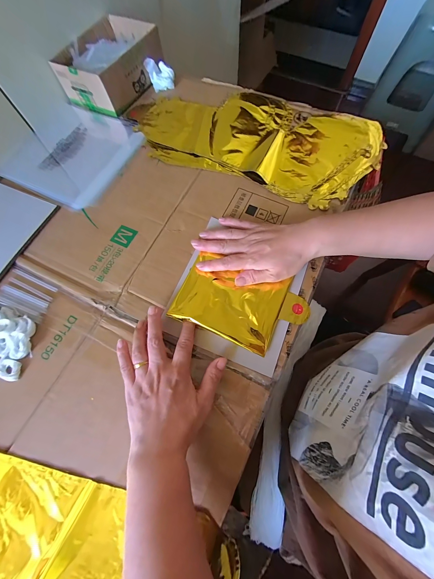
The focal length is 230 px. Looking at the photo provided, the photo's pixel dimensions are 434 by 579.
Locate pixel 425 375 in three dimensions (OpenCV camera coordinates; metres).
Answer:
(0.182, 0.075, 0.205)

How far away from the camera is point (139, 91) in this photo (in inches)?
19.16

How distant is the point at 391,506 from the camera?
0.533ft

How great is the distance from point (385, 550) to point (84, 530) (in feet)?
0.917

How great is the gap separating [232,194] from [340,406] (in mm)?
349

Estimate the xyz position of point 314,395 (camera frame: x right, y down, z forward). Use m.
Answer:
(0.142, 0.154, 0.342)

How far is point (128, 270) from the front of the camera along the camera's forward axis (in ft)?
1.151

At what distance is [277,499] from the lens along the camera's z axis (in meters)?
0.362

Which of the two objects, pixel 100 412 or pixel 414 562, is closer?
pixel 414 562

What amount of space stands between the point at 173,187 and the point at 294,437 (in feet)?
1.417

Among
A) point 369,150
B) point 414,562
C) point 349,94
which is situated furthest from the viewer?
point 349,94

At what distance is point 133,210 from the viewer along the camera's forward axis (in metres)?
0.388

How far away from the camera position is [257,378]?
30.0cm

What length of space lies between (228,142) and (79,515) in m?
0.574

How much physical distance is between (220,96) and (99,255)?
43.3 centimetres

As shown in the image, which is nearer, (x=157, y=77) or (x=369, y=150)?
(x=369, y=150)

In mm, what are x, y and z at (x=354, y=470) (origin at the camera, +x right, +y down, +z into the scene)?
(120, 159, 206)

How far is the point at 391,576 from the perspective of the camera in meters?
0.146

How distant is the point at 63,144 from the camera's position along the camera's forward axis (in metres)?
0.451

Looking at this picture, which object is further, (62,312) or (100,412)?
(62,312)

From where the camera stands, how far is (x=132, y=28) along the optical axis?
0.490 metres

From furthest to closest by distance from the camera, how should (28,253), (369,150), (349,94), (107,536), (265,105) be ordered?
(349,94)
(265,105)
(369,150)
(28,253)
(107,536)

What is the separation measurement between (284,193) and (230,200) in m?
0.091
